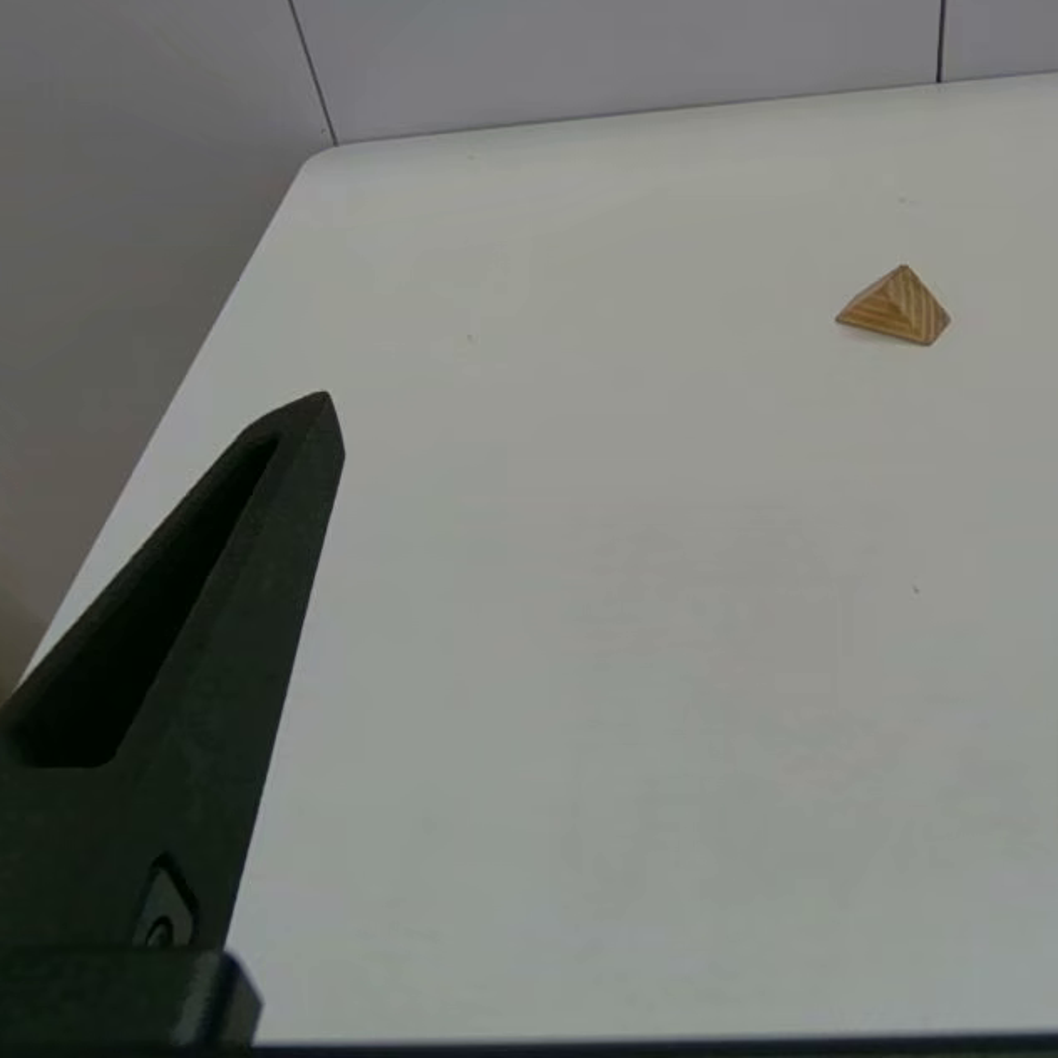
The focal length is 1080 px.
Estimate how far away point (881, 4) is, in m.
0.67
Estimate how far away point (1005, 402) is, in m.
0.45
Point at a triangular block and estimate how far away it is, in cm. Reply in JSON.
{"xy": [894, 307], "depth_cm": 48.9}
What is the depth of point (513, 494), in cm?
43.6
